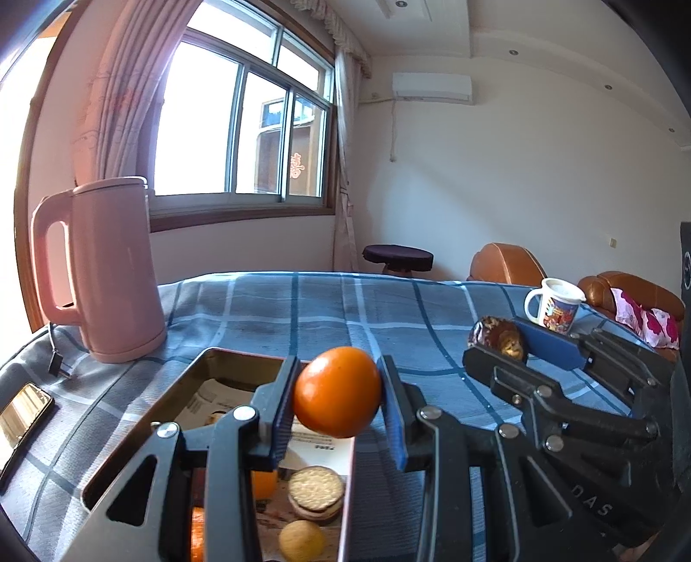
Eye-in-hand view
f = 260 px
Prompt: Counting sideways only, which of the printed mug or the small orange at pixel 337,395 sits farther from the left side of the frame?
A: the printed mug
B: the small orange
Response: A

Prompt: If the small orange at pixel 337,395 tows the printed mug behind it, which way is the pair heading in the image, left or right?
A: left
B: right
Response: A

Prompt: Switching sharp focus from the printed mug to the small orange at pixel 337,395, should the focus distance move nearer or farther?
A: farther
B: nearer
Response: B

